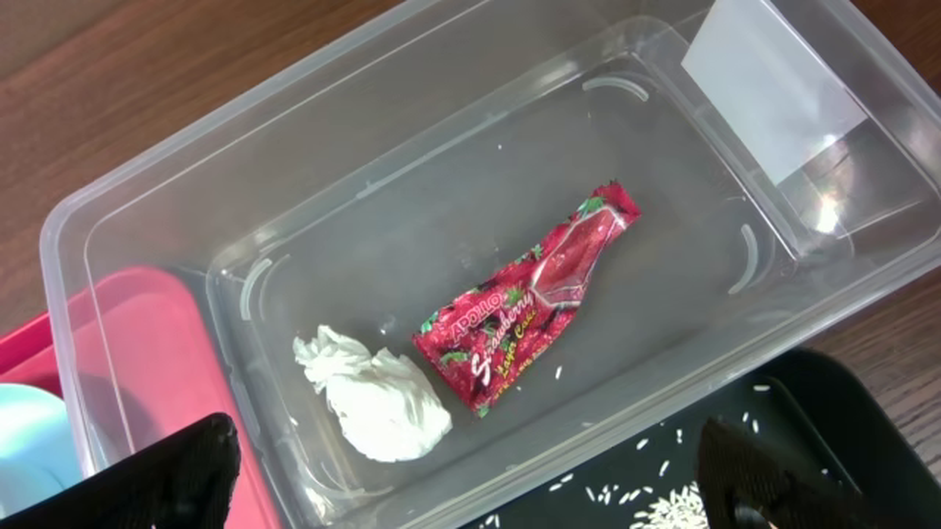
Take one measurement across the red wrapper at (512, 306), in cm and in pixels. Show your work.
Real size ~ 13.6 cm
Edge pixels: (445, 379), (622, 188)
Size in the image = sqrt((622 - 445)**2 + (379 - 188)**2) = 260 px
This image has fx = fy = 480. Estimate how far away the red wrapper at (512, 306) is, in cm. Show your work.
Depth = focal length * real size / size in the image = 480 * 13.6 / 260 = 25.1 cm
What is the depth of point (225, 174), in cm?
22.5
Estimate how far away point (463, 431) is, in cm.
24.7
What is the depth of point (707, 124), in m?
0.266
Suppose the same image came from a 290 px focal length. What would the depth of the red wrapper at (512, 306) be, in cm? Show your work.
Depth = focal length * real size / size in the image = 290 * 13.6 / 260 = 15.2 cm
